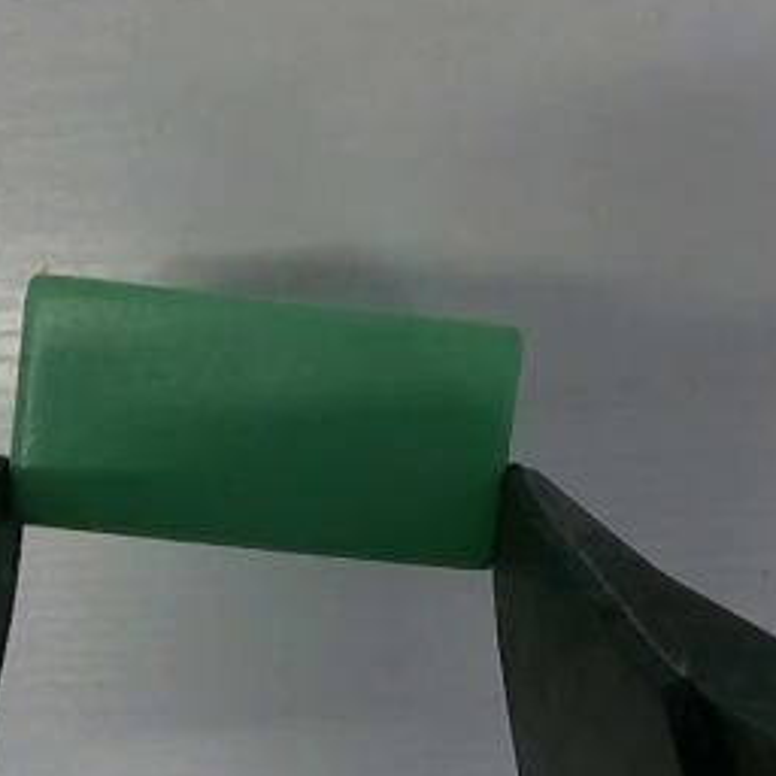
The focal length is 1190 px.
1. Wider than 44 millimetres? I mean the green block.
No
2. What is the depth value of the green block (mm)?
145
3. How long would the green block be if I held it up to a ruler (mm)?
60
